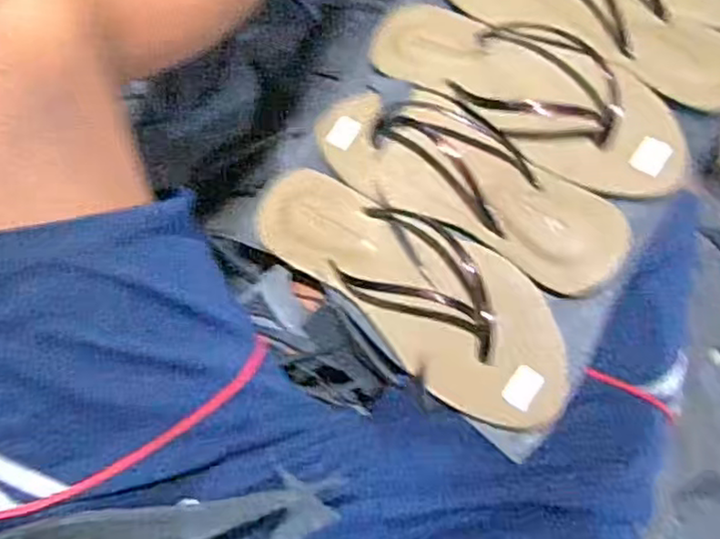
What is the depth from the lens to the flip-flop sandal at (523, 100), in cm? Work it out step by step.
Opposite edges: (396, 11), (685, 179)
Physical span across the line of sight: about 24.3 cm
Apparent span = sqrt((685 - 396)^2 + (179 - 11)^2) = 334 px
Focal length: about 660 px
Distance = focal length * physical span / apparent span = 660 * 24.3 / 334 = 48.0 cm
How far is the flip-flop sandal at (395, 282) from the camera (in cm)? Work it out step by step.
Opposite edges: (286, 173), (562, 412)
Physical span across the line of sight: about 25.5 cm
Apparent span = sqrt((562 - 286)^2 + (412 - 173)^2) = 365 px
Distance = focal length * physical span / apparent span = 660 * 25.5 / 365 = 46.1 cm
